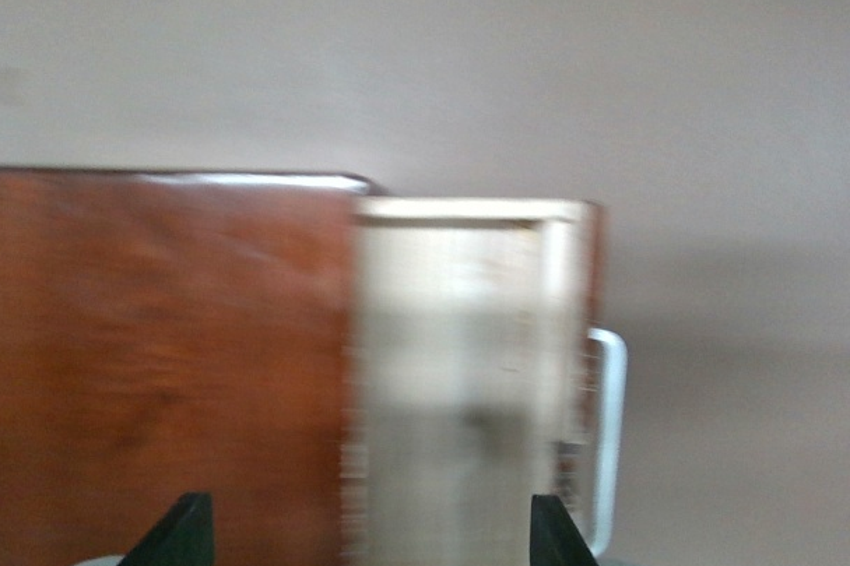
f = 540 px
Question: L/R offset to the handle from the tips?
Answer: right 20.1 cm

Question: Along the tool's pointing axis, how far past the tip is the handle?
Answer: approx. 33.6 cm

